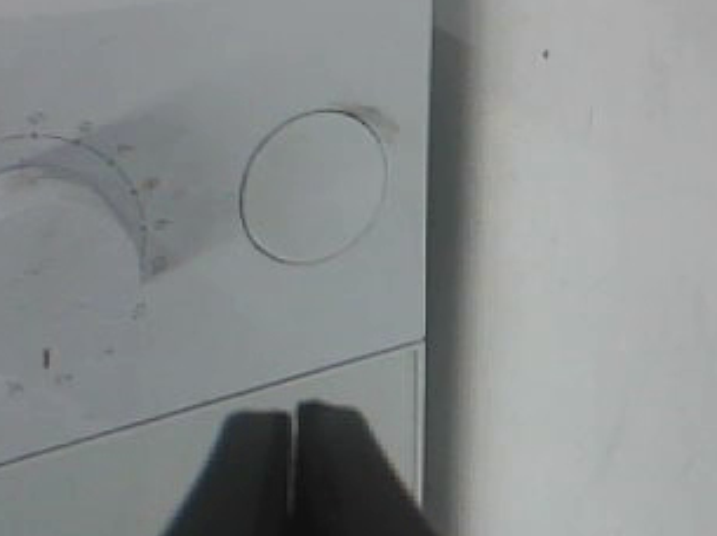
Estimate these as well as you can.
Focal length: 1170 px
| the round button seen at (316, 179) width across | 1.4 inches |
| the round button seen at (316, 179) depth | 9.8 inches |
